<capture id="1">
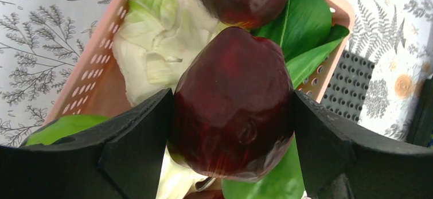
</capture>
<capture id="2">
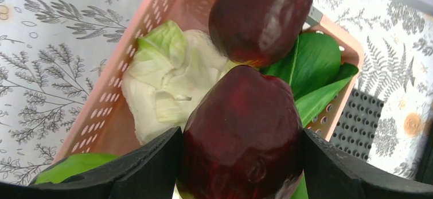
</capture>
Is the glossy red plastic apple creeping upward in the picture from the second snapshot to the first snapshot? yes
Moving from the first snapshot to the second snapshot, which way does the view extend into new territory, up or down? up
